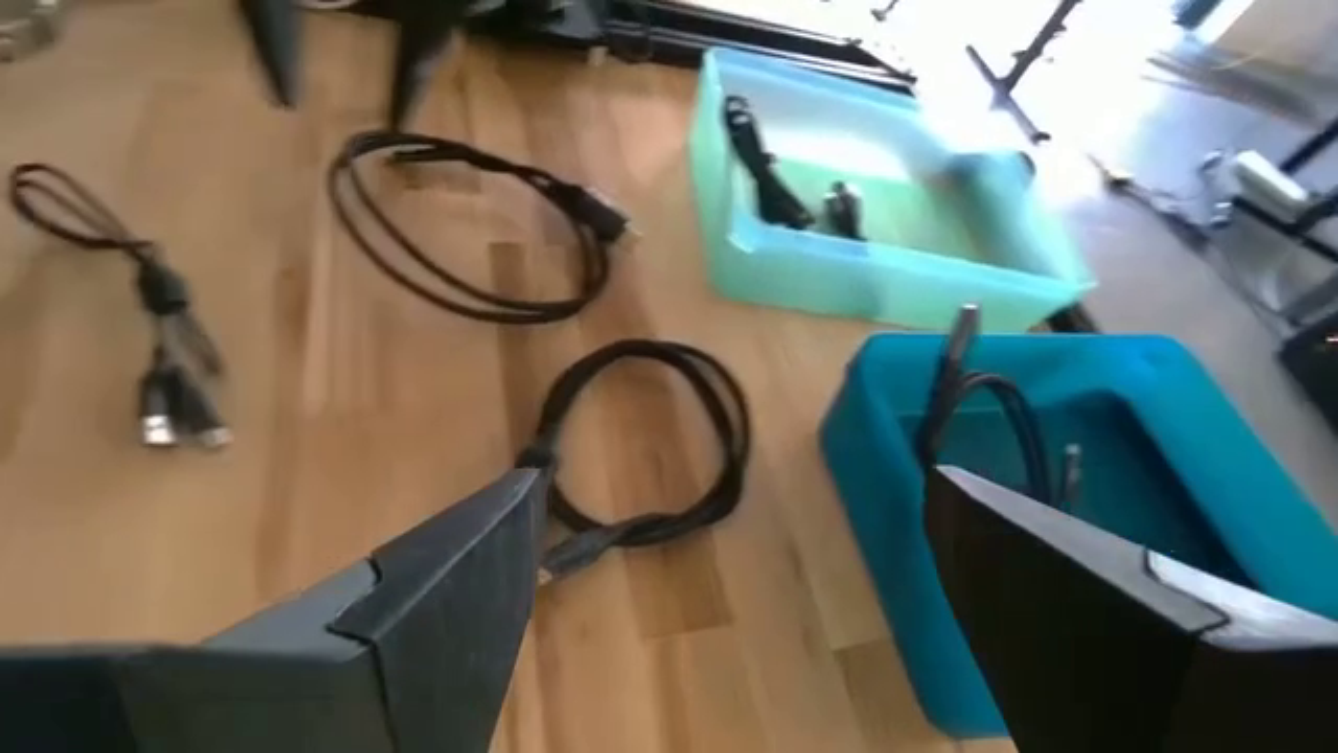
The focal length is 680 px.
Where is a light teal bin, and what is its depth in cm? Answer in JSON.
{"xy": [969, 243], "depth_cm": 54.3}
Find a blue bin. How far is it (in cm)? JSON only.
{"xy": [1192, 492], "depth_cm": 42.2}
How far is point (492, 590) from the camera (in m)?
0.08
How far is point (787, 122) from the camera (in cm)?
51.2
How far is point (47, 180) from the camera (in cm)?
32.3
